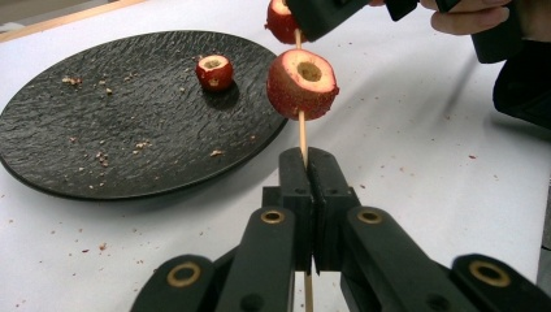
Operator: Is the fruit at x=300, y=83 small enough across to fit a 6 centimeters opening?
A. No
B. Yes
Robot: B
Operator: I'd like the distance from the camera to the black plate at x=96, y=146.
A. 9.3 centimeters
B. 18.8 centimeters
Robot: B
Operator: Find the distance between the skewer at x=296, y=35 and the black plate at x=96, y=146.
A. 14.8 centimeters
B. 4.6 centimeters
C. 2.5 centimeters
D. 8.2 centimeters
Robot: A
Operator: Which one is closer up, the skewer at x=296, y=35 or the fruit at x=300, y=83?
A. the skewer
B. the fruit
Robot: B
